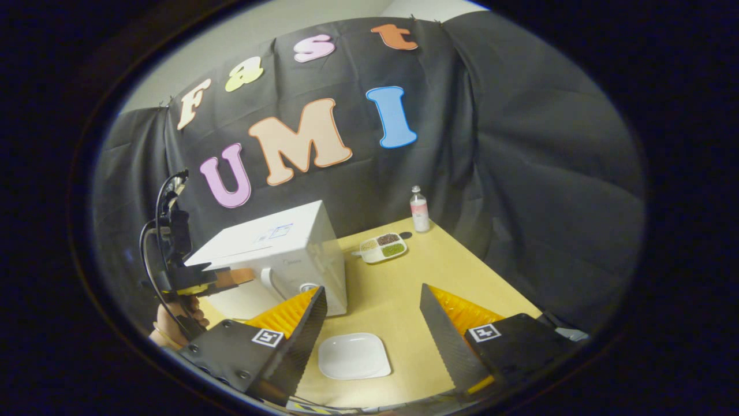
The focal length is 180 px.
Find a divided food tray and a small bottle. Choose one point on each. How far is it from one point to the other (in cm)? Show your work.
Divided food tray: pixel (383, 247), depth ≈ 62.8 cm
Small bottle: pixel (418, 209), depth ≈ 61.7 cm
Offset in the image plane ≈ 19.1 cm
Depth offset = 62.8 - 61.7 = 1.1 cm
Straight-line distance = sqrt(offset in the image plane^2 + depth offset^2) = sqrt(19.1^2 + 1.1^2) = 19.1 cm
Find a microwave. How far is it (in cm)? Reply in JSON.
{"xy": [276, 248], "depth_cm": 29.9}
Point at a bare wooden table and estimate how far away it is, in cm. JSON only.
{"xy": [404, 277], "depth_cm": 47.2}
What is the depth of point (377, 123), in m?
0.63
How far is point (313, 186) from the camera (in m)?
0.69
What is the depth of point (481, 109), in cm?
58.5
